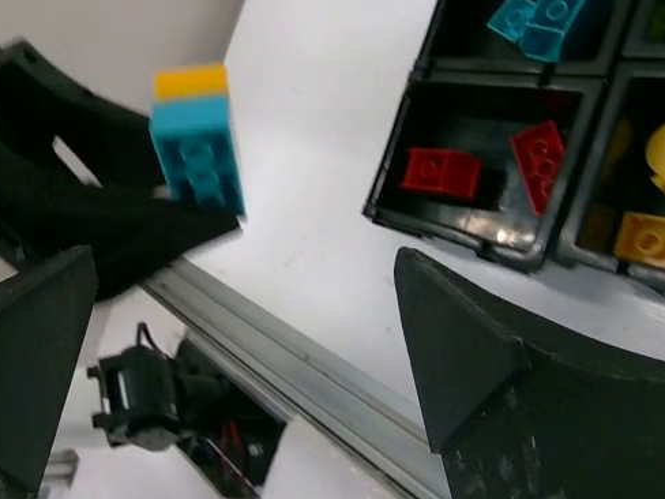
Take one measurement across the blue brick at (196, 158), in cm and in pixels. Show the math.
Real size ≈ 3.1 cm
Edges: (161, 164), (235, 153)
Apparent size = √((235 - 161)² + (164 - 153)²) = 75 px
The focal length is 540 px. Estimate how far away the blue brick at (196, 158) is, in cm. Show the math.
Distance from the camera = focal length · real size / apparent size = 540 · 3.1 / 75 = 22.3 cm
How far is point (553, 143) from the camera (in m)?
0.376
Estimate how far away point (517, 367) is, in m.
0.077
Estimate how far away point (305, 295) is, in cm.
54.5
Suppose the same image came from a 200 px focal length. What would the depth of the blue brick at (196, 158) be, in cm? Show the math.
Distance from the camera = focal length · real size / apparent size = 200 · 3.1 / 75 = 8.3 cm
